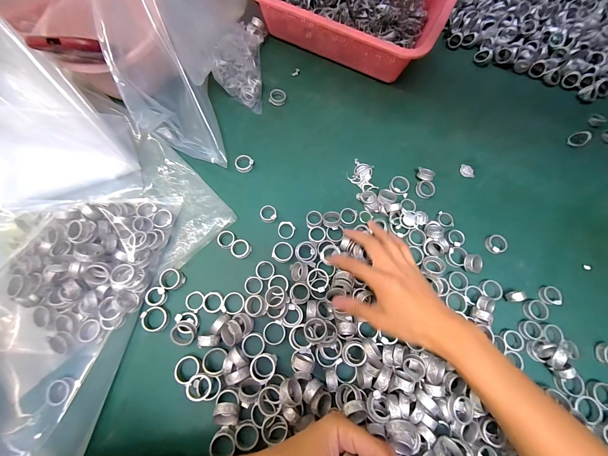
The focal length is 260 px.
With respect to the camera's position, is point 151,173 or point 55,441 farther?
point 151,173

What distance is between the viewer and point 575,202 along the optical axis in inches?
14.90

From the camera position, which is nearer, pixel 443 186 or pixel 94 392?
pixel 94 392

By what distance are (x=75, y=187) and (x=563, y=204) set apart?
0.70 meters

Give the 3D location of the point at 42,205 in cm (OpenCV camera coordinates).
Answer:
(-34.8, -3.0, 34.2)

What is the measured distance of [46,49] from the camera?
298 millimetres

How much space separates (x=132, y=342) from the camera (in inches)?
11.77

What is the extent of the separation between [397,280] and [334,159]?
209mm

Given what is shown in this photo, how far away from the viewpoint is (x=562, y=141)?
419mm

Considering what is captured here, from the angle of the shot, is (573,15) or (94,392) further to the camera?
(573,15)

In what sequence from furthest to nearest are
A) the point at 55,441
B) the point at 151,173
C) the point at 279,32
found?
1. the point at 279,32
2. the point at 151,173
3. the point at 55,441

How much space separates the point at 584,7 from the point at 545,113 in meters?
0.27

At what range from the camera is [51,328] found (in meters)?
0.29

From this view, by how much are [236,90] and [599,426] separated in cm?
61.7

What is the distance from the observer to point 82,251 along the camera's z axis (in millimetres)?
299

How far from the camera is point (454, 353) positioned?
23.5 cm

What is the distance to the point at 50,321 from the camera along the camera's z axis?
0.948ft

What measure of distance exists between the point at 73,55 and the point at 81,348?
358 mm

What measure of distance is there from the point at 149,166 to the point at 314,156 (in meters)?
0.24

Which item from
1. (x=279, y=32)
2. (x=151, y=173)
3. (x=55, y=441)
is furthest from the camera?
(x=279, y=32)

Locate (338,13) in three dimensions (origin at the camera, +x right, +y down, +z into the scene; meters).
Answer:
(0.056, -0.348, 0.417)

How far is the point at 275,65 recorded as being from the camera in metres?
0.44

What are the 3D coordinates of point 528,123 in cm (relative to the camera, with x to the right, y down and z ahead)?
(36.2, -16.7, 41.5)
